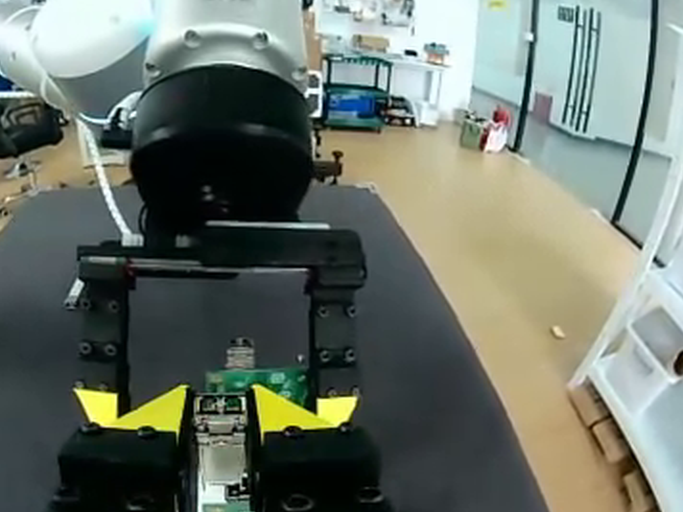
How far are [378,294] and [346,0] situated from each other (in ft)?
12.872

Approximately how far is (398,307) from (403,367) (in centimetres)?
9.5

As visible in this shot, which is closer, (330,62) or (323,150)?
(323,150)

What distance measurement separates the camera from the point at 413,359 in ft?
1.387

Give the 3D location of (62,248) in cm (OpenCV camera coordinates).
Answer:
(-40.0, -0.9, 48.7)

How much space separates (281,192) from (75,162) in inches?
123.22

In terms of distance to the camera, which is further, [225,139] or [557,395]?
[557,395]

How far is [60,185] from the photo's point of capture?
7.170 ft

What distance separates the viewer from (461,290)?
71.71 inches

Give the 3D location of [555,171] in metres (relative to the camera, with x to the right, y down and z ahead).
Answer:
(2.169, -0.781, 3.561)

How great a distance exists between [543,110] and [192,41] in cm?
430.0

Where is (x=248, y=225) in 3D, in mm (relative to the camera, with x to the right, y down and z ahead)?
(-41, -14, 177)

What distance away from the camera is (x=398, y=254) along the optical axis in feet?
1.947

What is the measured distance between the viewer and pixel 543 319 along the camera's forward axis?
1.717 meters

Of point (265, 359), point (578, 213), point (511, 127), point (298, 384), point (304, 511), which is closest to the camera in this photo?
point (304, 511)

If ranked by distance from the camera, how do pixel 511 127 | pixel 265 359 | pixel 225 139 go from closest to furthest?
pixel 225 139, pixel 265 359, pixel 511 127

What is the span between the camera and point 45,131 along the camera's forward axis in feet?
5.113

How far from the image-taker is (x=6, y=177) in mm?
2251

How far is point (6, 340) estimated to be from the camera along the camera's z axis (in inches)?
12.98

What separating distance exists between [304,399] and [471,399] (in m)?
0.243

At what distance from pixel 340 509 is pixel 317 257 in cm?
12.6

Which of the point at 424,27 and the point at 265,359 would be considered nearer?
the point at 265,359

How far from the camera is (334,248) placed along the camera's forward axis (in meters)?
0.187
